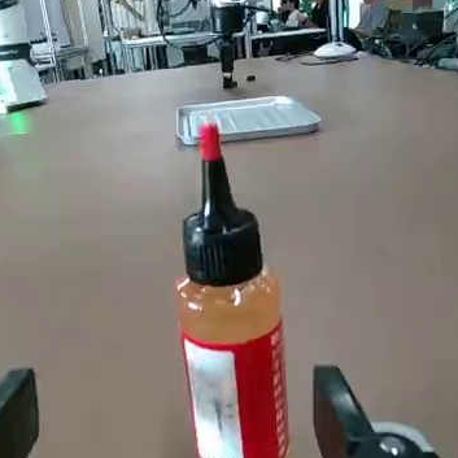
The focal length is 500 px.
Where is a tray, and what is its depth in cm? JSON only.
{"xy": [247, 118], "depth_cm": 78.9}
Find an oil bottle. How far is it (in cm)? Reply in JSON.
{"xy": [231, 349], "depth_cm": 14.0}
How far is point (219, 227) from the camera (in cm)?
13.6
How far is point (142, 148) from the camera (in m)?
0.69
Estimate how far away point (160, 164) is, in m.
0.60
